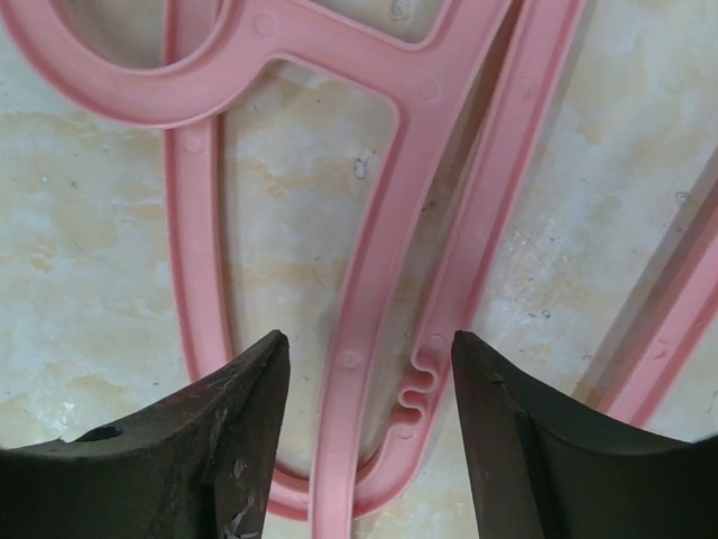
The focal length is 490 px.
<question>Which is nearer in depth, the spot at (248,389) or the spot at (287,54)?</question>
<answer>The spot at (248,389)</answer>
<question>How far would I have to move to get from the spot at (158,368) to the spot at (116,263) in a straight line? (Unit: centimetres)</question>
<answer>4 cm</answer>
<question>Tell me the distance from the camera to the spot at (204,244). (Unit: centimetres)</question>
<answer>16 cm</answer>
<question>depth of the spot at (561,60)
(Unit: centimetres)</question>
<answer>13 cm</answer>
